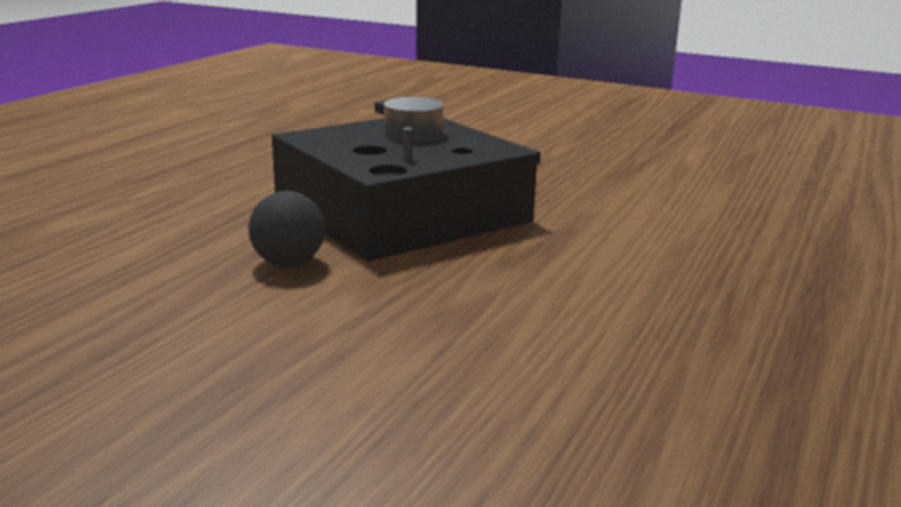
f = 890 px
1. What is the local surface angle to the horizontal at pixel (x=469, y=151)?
around 6°
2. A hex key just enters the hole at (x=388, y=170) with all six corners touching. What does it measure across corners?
around 21 mm
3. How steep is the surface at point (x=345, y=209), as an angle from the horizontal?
around 90°
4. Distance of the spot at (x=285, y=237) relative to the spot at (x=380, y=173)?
around 74 mm
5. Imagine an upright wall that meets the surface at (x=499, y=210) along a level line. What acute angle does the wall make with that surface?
around 0°
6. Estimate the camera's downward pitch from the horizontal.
around 23°
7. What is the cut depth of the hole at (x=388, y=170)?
around 4 mm
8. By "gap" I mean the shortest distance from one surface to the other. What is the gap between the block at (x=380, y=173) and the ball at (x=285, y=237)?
around 17 mm
